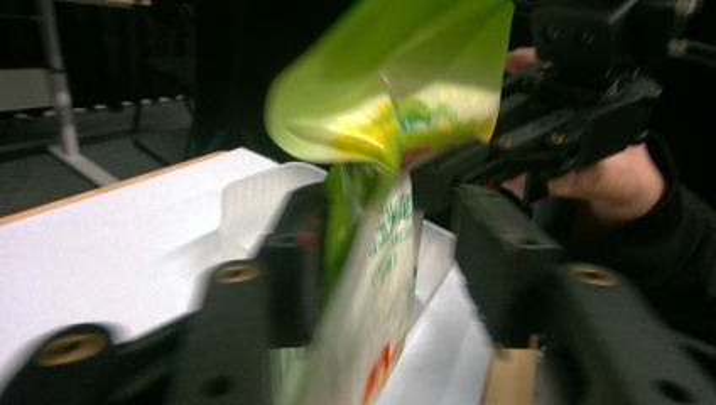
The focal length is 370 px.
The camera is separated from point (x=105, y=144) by 179.9 centimetres.
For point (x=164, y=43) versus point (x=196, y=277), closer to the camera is point (x=196, y=277).
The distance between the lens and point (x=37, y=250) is 36.6 centimetres.
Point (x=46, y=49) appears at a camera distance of 135.9 centimetres.
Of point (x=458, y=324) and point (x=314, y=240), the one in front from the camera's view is point (x=314, y=240).
